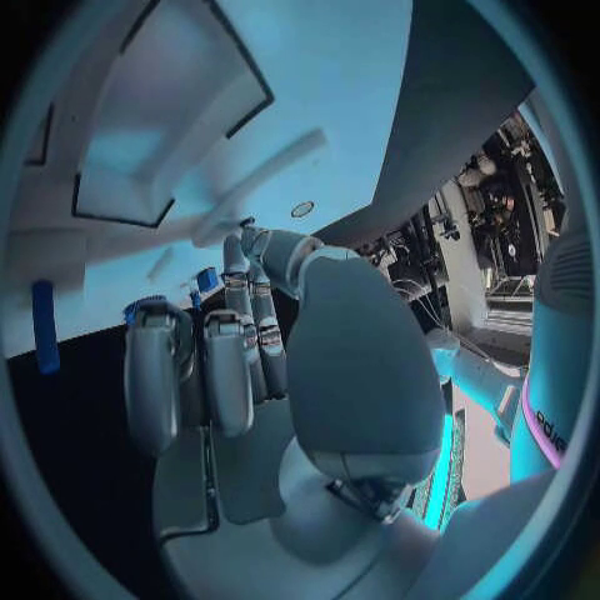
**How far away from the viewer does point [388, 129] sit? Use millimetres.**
approx. 82 mm

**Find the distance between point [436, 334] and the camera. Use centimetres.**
approx. 37.4 cm

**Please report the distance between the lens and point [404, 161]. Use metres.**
approx. 0.126 m

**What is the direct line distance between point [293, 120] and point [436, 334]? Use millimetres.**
approx. 531 mm

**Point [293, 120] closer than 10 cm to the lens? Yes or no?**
yes

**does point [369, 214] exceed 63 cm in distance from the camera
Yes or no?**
no

